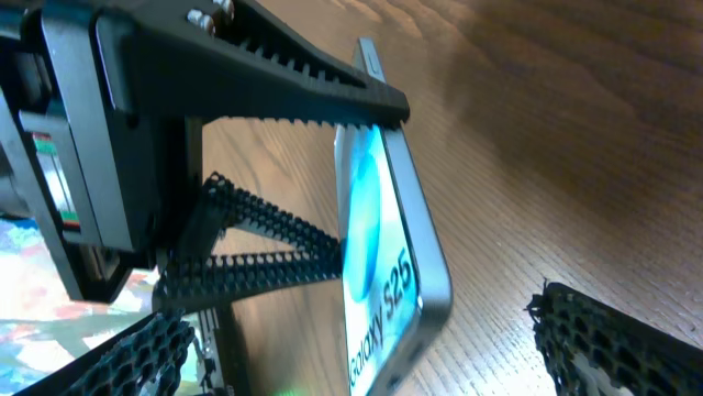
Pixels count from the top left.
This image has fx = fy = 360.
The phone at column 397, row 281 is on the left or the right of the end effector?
Right
